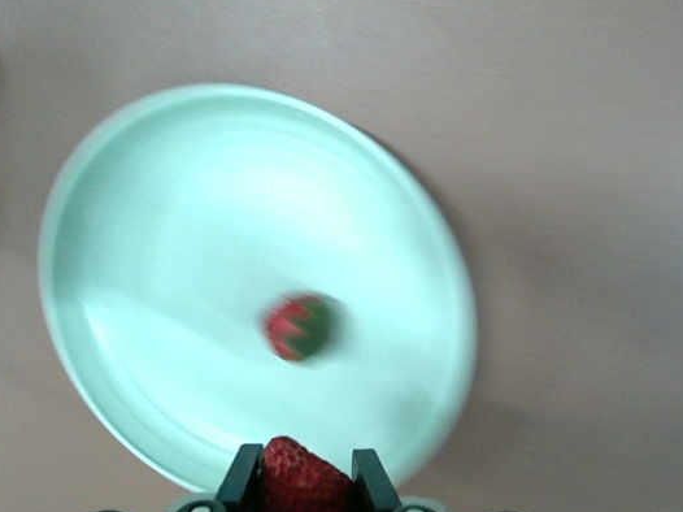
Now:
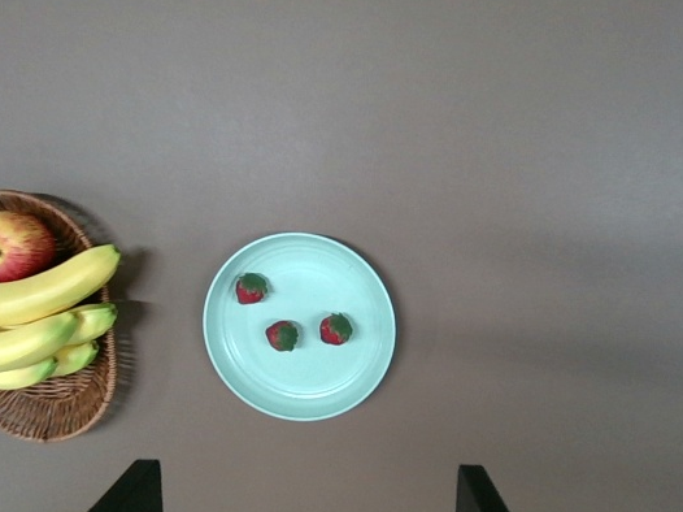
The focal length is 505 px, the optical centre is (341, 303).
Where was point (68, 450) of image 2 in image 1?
out of view
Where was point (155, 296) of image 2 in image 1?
out of view
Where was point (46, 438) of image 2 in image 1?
out of view
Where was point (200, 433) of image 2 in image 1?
[27, 426]
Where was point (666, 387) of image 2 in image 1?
out of view
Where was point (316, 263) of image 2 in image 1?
[325, 189]
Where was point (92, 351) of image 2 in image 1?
out of view
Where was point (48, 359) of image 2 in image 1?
out of view
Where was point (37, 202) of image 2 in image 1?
out of view
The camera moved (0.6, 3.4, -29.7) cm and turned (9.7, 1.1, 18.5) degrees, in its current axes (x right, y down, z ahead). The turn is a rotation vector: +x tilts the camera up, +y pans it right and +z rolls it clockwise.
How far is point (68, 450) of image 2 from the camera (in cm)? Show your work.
Match in image 1: out of view, so can't triangulate
Depth ≈ 60.6 cm
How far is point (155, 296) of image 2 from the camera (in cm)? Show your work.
Match in image 1: out of view, so can't triangulate
Depth ≈ 54.9 cm
